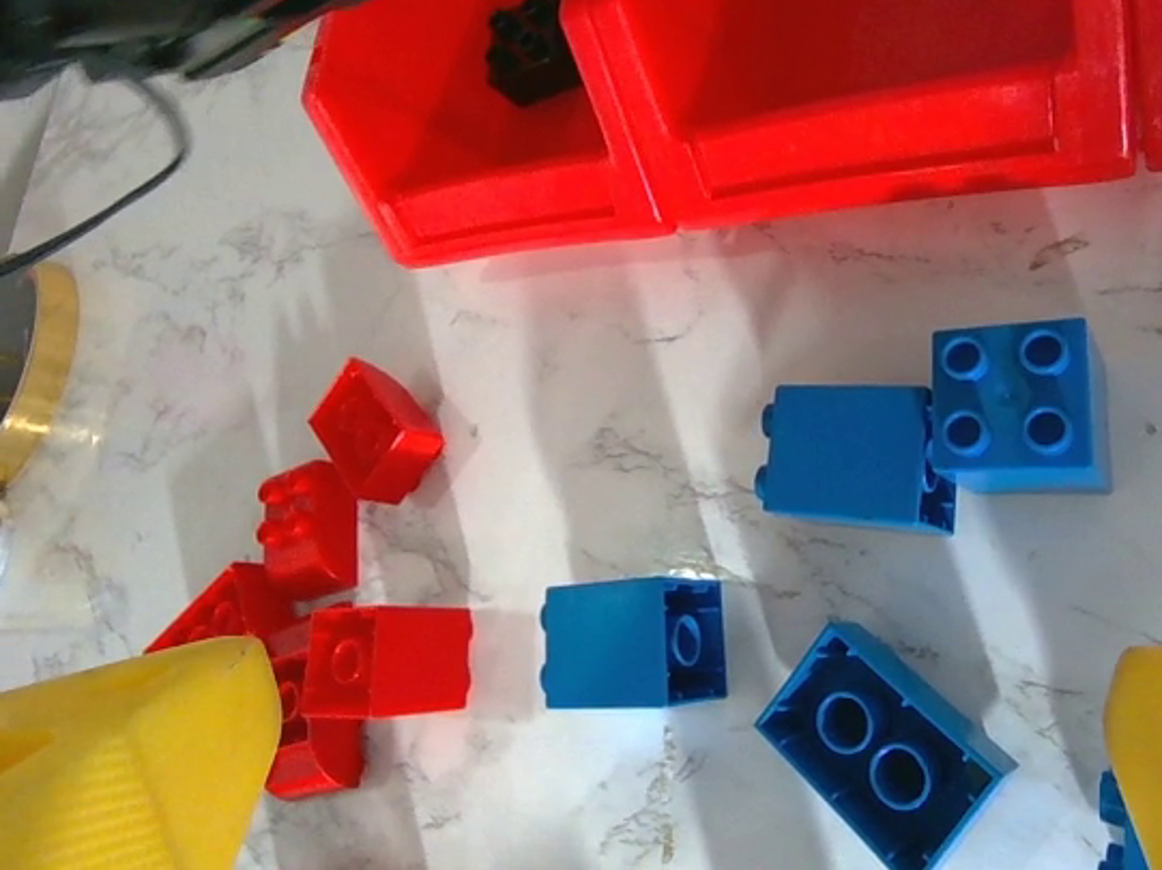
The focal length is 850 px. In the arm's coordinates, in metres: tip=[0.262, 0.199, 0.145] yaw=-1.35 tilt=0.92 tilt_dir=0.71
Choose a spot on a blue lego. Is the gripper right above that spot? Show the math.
Blue lego: pixel (885, 750)
Spot straight below the gripper: (985, 677)
Offset right in the picture ≈ -0.018 m
Offset up in the picture ≈ -0.015 m
Picture right, in the arm's axes = (cos(yaw), sin(yaw)) = (cos(-1.35), sin(-1.35)) = (0.219, -0.976)
Picture up, in the arm's axes = (-sin(yaw), cos(yaw)) = (0.976, 0.219)
Move = offset right × picture right + offset up × picture up = -0.018 × (0.219, -0.976) + (-0.015) × (0.976, 0.219) = (-0.019, 0.014) m
Target = tip + move = (0.262, 0.199) + (-0.019, 0.014) = (0.243, 0.213) m
Distance to move = √((-0.019)² + 0.014²) = 0.024 m
Lined up (within 0.02 m)? 0.024 ≥ 0.02, so no
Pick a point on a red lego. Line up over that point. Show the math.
Red lego: pixel (379, 439)
Spot straight below the gripper: (985, 677)
Offset right in the picture ≈ -0.195 m
Offset up in the picture ≈ 0.077 m
Picture right, in the arm's axes = (cos(yaw), sin(yaw)) = (cos(-1.35), sin(-1.35)) = (0.219, -0.976)
Picture up, in the arm's axes = (-sin(yaw), cos(yaw)) = (0.976, 0.219)
Move = offset right × picture right + offset up × picture up = -0.195 × (0.219, -0.976) + 0.077 × (0.976, 0.219) = (0.032, 0.207) m
Target = tip + move = (0.262, 0.199) + (0.032, 0.207) = (0.294, 0.406) m
Distance to move = √(0.032² + 0.207²) = 0.209 m
Lined up before the move (within 0.02 m)? 0.209 ≥ 0.02, so no
